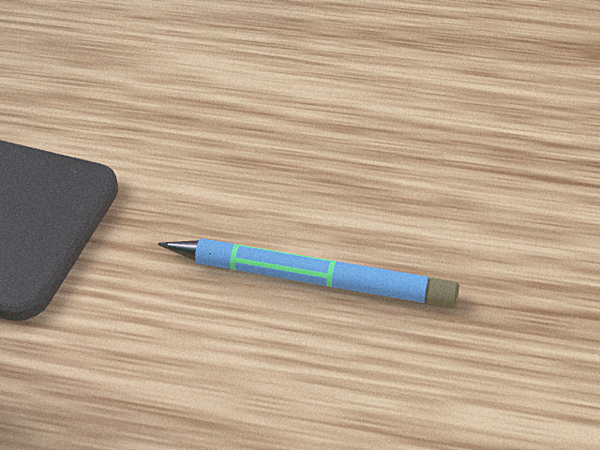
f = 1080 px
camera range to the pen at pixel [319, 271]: 373mm
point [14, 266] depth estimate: 379mm
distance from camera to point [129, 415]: 346mm
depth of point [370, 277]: 370mm
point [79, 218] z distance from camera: 393mm
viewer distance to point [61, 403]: 350mm
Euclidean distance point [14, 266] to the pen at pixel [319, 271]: 107mm
